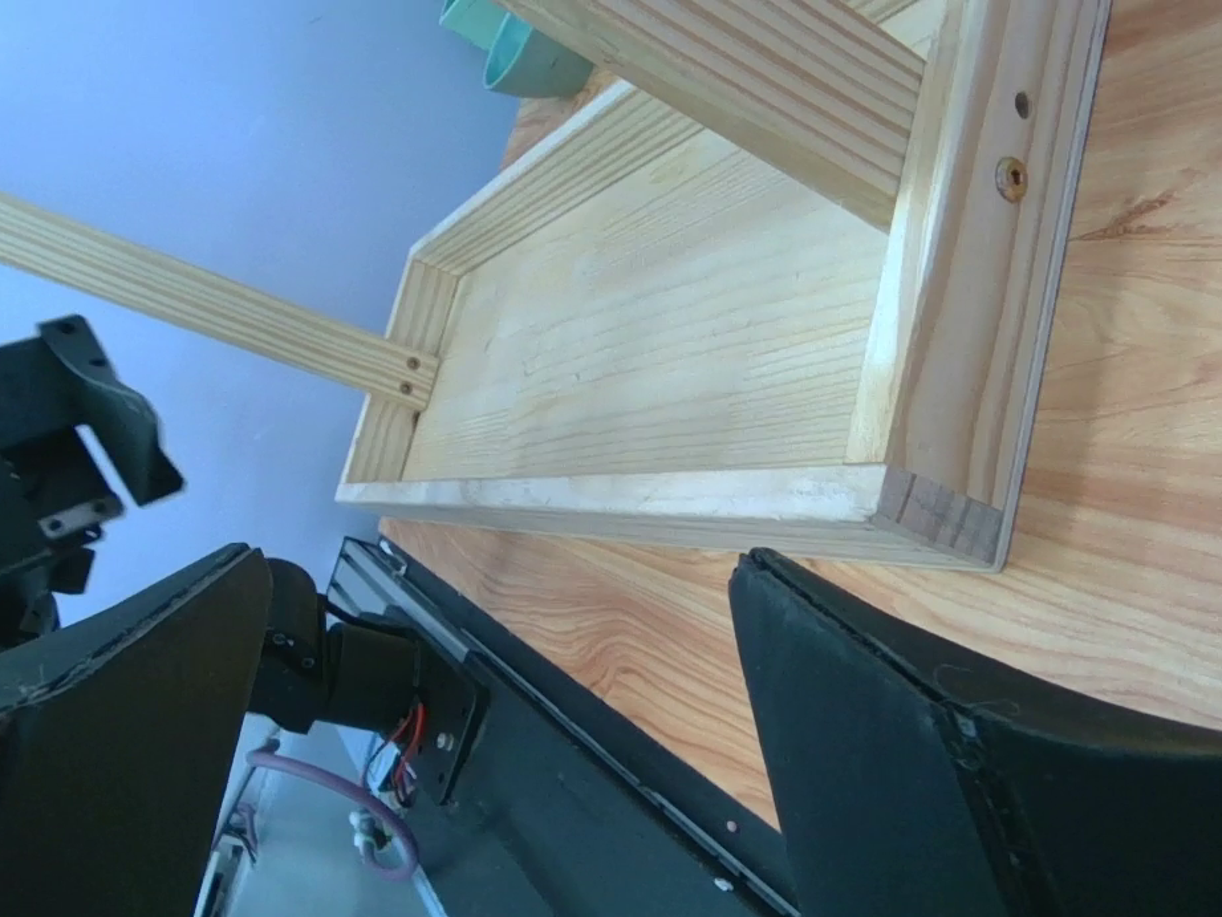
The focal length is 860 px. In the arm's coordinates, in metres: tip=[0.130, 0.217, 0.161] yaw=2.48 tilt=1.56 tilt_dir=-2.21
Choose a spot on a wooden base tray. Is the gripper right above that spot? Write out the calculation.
Wooden base tray: pixel (741, 366)
Going straight down, the gripper lands at: (1045, 740)
Offset right in the image ≈ -0.059 m
Offset up in the image ≈ 0.180 m
Image right, in the arm's axes = (cos(yaw), sin(yaw)) = (cos(2.48), sin(2.48)) = (-0.789, 0.614)
Image up, in the arm's axes = (-sin(yaw), cos(yaw)) = (-0.614, -0.789)
Move = offset right × image right + offset up × image up = -0.059 × (-0.789, 0.614) + 0.180 × (-0.614, -0.789) = (-0.064, -0.178) m
Target = tip + move = (0.130, 0.217) + (-0.064, -0.178) = (0.066, 0.039) m
Distance to move = √((-0.064)² + (-0.178)²) = 0.189 m
Lined up (within 0.02 m)? 0.189 ≥ 0.02, so no
